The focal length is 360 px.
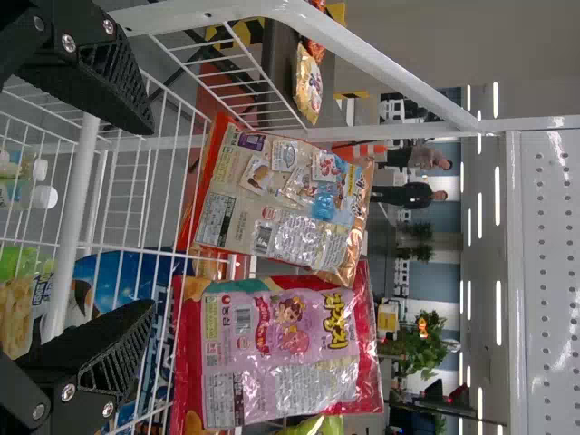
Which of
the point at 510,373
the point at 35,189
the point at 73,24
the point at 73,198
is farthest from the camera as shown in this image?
the point at 35,189

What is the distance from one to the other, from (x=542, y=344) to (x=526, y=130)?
9.22 inches

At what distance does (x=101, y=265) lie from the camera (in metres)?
0.466

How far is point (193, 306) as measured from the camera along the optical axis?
389mm

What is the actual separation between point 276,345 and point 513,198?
1.011 ft

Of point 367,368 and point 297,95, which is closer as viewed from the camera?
point 367,368

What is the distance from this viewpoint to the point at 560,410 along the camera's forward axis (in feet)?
1.140

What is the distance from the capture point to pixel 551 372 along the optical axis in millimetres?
355

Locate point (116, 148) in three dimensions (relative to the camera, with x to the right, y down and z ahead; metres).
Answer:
(-0.290, -0.110, 0.581)

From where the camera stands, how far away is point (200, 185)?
414mm

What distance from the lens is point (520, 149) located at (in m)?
0.402

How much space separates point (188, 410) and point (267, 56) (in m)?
0.964

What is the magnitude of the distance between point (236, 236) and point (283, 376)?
0.159 m

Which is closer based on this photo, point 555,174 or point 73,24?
point 73,24

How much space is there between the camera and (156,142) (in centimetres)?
56.7

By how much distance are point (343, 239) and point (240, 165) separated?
148 mm

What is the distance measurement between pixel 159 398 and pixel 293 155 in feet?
1.061

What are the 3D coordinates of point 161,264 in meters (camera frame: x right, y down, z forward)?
(-0.165, 0.061, 0.446)

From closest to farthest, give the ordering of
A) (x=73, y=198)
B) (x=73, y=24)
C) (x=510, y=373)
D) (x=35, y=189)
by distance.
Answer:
1. (x=73, y=24)
2. (x=73, y=198)
3. (x=510, y=373)
4. (x=35, y=189)

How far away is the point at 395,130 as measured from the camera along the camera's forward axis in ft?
1.489

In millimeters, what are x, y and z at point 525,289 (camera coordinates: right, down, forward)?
(245, 79, 376)

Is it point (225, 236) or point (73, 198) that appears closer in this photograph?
point (73, 198)

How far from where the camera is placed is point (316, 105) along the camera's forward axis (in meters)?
1.237
